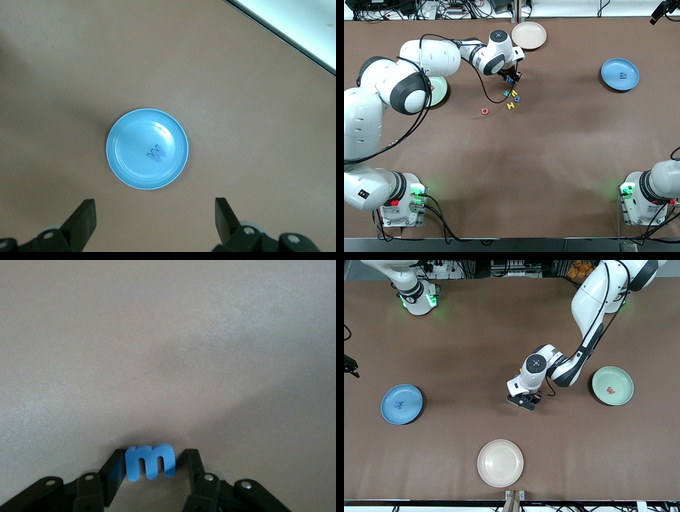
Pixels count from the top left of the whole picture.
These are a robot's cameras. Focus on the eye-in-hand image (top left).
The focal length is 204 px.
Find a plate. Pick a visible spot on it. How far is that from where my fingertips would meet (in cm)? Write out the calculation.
Where the fingertips would meet: pixel (155, 200), depth: about 16.4 cm
Plate: pixel (119, 157), depth: about 50.2 cm
Forward = object depth - fingertip depth = 50.2 - 16.4 = 33.8 cm
Right of the fingertips: about -11.2 cm
Down from the fingertips: about 1.5 cm
Total distance = sqrt(forward^2 + right^2 + down^2) = sqrt(33.8^2 + (-11.2)^2 + 1.5^2) = 35.6 cm
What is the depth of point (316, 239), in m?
0.543
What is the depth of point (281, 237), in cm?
9.8
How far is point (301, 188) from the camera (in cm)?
53.5
